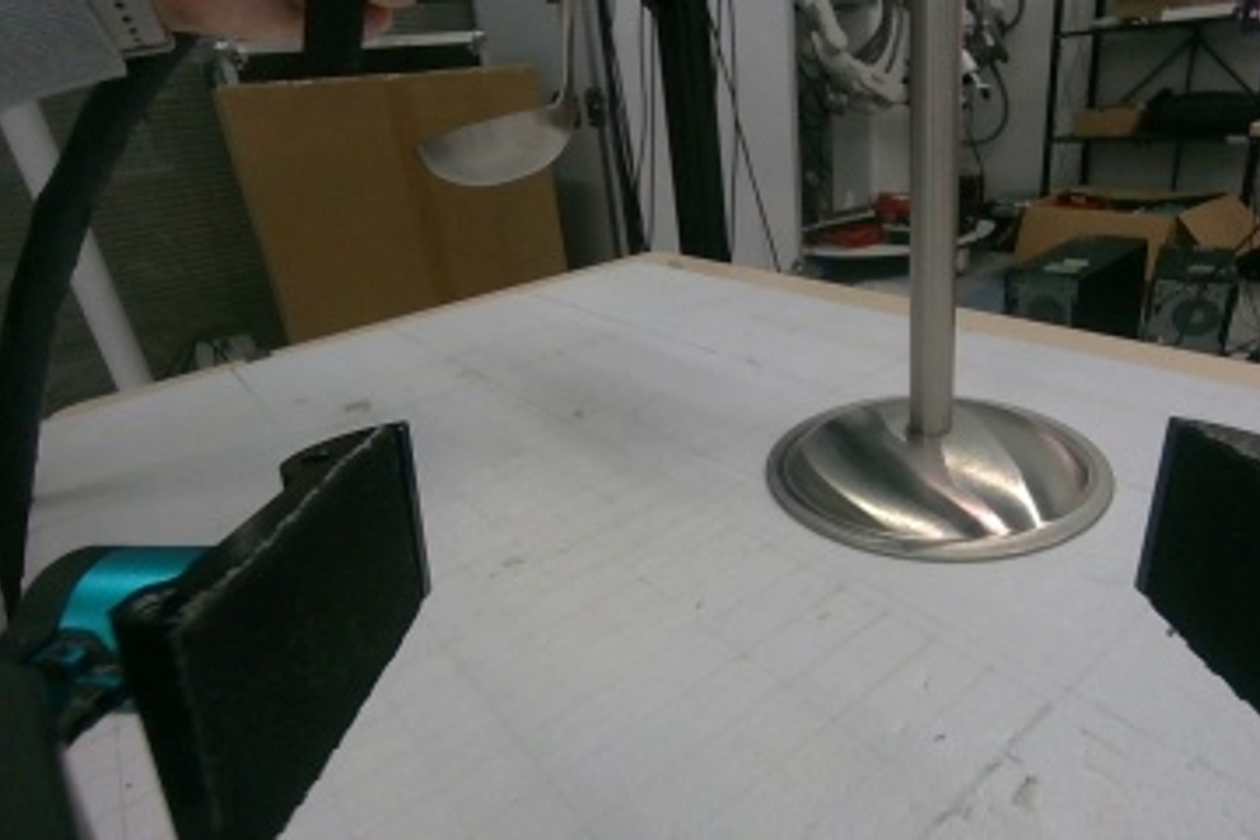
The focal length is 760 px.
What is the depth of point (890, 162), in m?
3.349
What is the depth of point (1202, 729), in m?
0.194
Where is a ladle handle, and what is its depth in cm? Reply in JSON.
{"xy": [320, 36], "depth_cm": 32.0}
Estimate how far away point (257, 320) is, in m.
2.046
